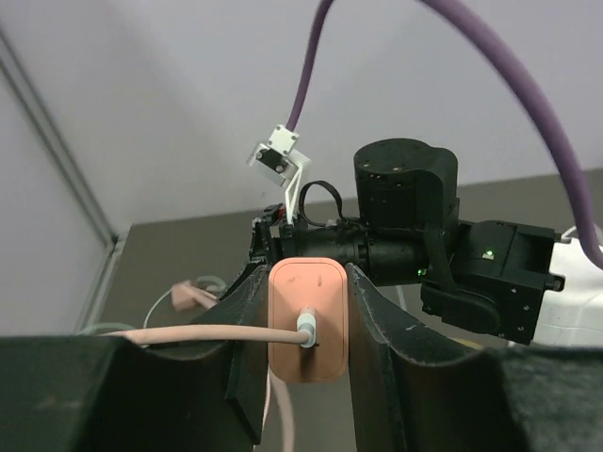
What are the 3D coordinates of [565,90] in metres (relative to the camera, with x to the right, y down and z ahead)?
(0.505, -0.264, 0.708)

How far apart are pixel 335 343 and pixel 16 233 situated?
0.614 metres

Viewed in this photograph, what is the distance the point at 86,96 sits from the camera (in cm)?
60.8

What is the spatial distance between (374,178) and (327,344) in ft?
0.511

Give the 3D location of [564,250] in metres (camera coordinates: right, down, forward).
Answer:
(0.178, 0.017, 0.250)

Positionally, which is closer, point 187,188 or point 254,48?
point 254,48

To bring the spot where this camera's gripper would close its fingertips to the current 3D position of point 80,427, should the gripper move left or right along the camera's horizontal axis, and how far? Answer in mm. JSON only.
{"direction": "left", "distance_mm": 20}

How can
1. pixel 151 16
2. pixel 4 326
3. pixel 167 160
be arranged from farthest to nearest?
1. pixel 167 160
2. pixel 151 16
3. pixel 4 326

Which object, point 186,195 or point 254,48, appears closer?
point 254,48

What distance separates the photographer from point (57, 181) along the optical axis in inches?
25.81

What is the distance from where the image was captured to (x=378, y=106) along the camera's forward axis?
0.685m

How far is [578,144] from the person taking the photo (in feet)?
2.621

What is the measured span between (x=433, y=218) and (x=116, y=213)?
70.9 centimetres

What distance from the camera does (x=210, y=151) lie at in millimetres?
703

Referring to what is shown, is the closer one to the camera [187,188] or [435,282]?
[435,282]

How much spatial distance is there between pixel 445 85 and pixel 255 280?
674 mm

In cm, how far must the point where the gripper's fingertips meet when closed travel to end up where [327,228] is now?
16.7

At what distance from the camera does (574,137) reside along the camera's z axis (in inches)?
30.92

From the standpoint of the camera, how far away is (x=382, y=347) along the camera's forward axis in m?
0.073

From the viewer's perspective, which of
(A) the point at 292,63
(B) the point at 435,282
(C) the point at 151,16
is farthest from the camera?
(A) the point at 292,63

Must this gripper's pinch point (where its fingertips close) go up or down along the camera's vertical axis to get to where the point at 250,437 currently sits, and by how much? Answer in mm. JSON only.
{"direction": "down", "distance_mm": 33}

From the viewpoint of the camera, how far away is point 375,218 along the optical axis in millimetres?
276

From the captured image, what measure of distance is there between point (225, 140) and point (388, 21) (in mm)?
348

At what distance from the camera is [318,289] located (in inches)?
4.86

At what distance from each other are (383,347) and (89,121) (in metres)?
0.720

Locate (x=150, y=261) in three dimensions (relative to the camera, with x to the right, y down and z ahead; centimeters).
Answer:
(-29.9, 6.6, 70.2)

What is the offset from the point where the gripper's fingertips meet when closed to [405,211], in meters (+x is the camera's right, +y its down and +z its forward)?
(0.070, -0.030, 0.113)
